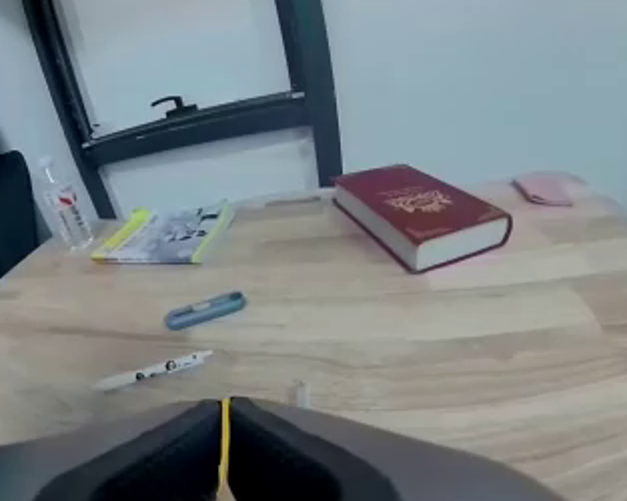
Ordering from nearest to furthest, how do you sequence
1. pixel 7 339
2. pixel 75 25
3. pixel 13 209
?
pixel 7 339
pixel 13 209
pixel 75 25

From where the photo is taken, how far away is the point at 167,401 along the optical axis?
25.9 cm

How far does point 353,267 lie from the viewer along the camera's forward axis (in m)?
0.437

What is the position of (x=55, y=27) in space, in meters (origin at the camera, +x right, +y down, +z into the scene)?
(-0.874, -0.839, 0.673)

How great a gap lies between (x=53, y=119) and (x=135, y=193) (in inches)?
17.23

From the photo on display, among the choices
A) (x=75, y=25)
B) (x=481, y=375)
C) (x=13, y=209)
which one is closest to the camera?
(x=481, y=375)

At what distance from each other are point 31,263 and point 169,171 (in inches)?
24.04

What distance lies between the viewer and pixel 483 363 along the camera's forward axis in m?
0.285

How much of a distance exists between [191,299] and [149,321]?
0.067 metres

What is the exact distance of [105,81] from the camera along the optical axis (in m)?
0.840

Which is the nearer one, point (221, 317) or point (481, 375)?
point (481, 375)

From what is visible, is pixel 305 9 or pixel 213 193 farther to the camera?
pixel 213 193

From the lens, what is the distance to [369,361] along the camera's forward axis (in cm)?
30.1

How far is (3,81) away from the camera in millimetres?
548

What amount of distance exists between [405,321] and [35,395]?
17.74 inches

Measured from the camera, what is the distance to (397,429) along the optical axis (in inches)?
9.38

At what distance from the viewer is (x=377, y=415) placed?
0.250 meters

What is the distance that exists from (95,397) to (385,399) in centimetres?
30.0

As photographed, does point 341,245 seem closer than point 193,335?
No

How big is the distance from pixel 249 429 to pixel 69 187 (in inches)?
27.51

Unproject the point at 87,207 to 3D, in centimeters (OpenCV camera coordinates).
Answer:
(-89.9, -17.9, 98.3)

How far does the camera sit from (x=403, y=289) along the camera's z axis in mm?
390

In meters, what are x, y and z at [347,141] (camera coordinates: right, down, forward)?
(0.115, -0.340, 0.941)
